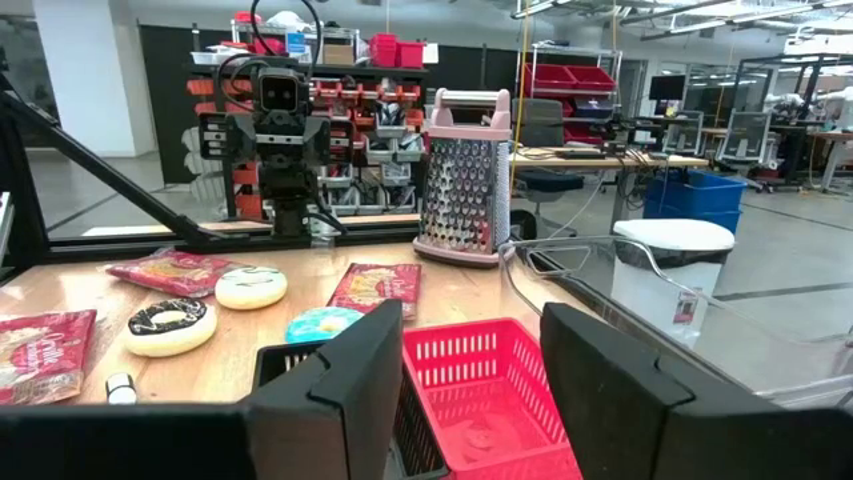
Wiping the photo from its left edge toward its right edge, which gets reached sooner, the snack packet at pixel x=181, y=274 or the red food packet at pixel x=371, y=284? The snack packet.
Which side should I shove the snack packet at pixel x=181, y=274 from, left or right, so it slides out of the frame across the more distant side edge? Left.
